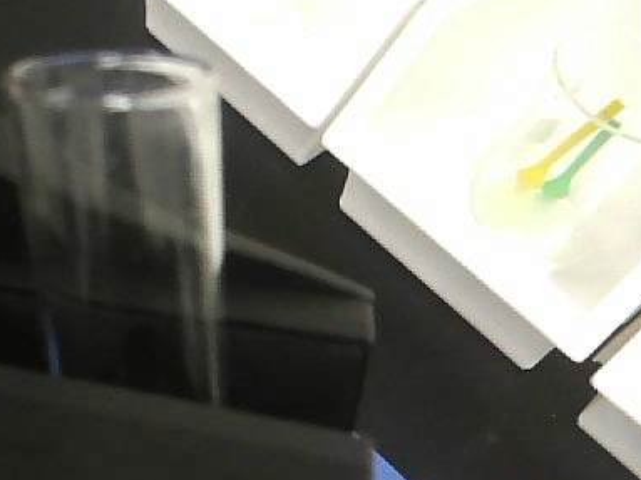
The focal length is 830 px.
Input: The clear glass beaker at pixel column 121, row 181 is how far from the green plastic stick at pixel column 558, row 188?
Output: About 37.1cm
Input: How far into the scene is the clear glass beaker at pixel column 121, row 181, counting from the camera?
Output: About 8.7cm
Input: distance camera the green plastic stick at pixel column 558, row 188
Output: About 41.3cm
